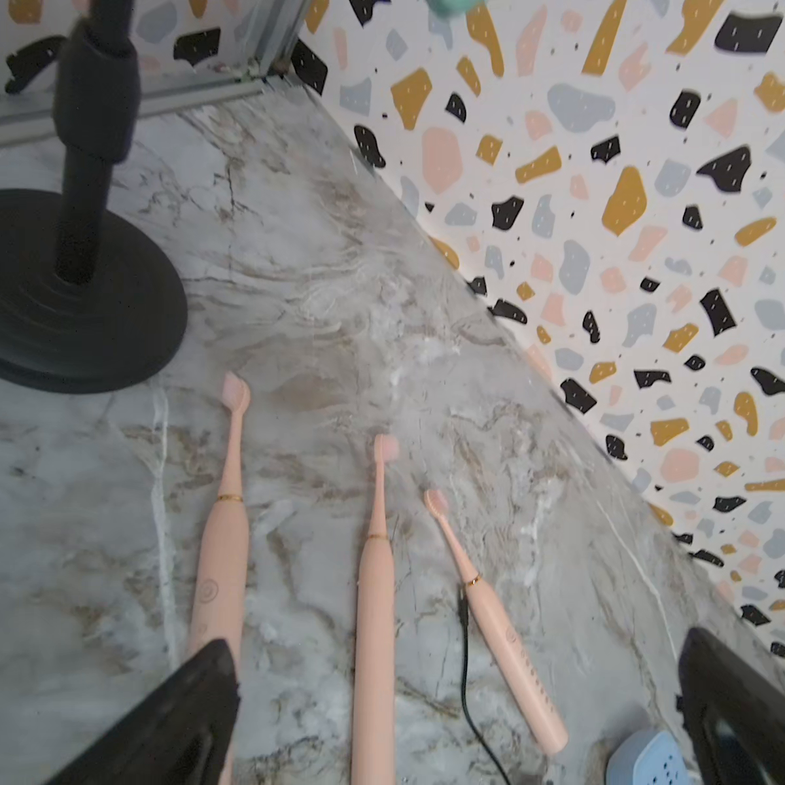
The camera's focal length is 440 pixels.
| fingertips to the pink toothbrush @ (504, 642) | 276 mm. |
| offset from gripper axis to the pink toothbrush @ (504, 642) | 42 mm right; 217 mm down. |
